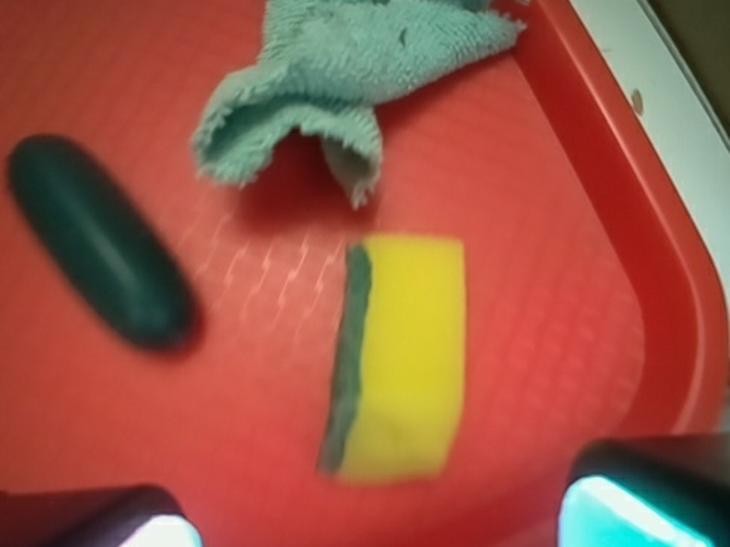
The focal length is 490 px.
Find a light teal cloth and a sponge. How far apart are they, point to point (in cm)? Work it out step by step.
Light teal cloth: pixel (362, 28), depth: about 12.6 cm
Sponge: pixel (402, 334), depth: about 10.8 cm
Difference across the image: about 8.0 cm
Depth difference = 12.6 - 10.8 = 1.8 cm
Distance = sqrt(difference across the image^2 + depth difference^2) = sqrt(8.0^2 + 1.8^2) = 8.2 cm
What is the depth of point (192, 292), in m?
0.129
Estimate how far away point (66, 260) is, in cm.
12.1
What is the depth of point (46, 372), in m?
0.131
